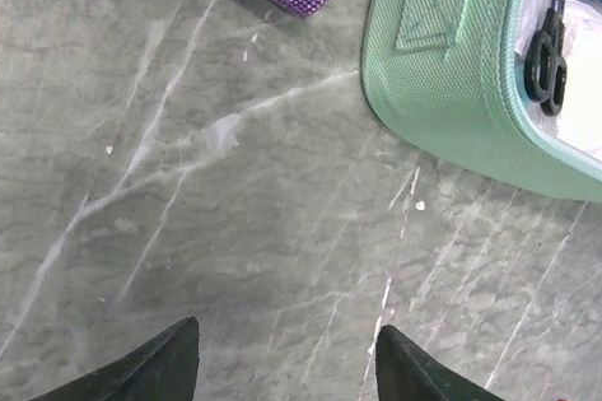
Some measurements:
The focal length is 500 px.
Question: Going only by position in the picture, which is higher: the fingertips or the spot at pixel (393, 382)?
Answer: the fingertips

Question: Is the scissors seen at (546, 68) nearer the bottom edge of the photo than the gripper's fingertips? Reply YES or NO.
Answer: NO

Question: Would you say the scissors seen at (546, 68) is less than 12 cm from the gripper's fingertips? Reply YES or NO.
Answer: NO

